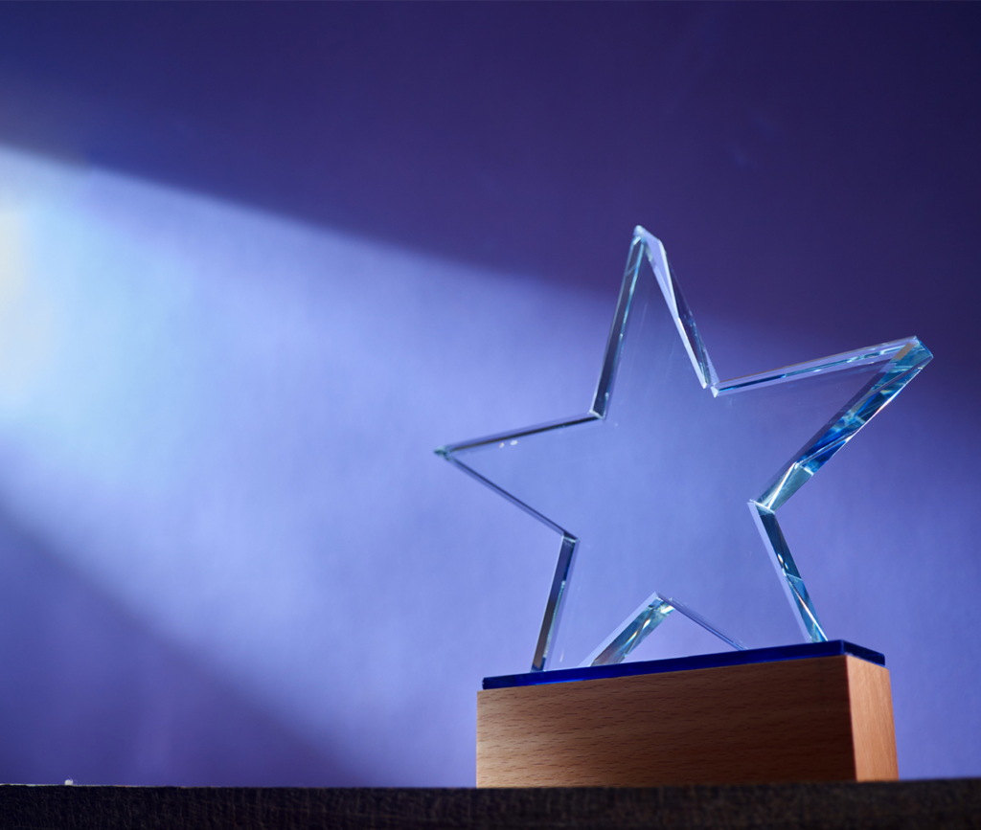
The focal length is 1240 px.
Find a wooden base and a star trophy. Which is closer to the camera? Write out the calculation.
Wooden base: at (692, 729), depth ≈ 40.3 cm
Star trophy: at (684, 569), depth ≈ 46.6 cm
Compare the depths: 40.3 < 46.6
Closer: wooden base
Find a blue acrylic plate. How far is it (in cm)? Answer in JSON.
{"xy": [687, 663], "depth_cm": 41.7}
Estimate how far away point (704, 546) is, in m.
0.466
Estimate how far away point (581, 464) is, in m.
0.496
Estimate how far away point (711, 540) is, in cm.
46.6
